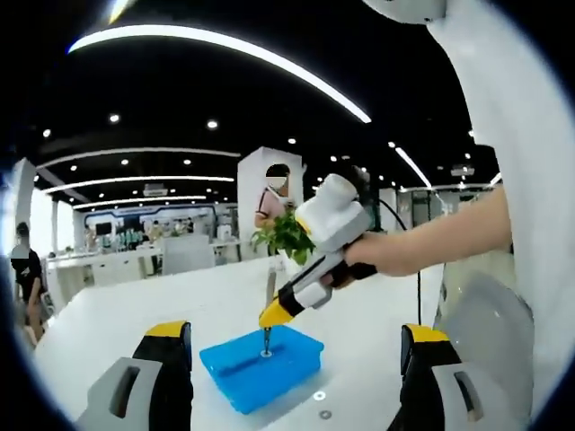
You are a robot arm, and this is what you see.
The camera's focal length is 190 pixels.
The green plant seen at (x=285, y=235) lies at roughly 0.773 metres from the camera.
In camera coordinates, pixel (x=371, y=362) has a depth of 0.251 metres.
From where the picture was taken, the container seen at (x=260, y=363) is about 0.274 metres away.
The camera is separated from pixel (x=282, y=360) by 0.284 metres.
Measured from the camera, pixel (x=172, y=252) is 1.370 metres away.
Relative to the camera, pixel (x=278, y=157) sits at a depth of 3.311 metres.
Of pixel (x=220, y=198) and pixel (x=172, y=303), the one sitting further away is pixel (x=220, y=198).
